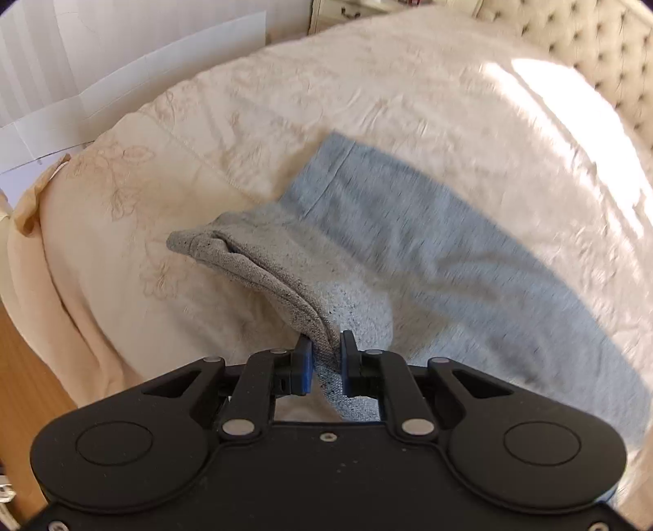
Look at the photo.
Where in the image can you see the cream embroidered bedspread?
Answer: 367,82
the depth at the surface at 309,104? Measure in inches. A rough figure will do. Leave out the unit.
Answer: 18
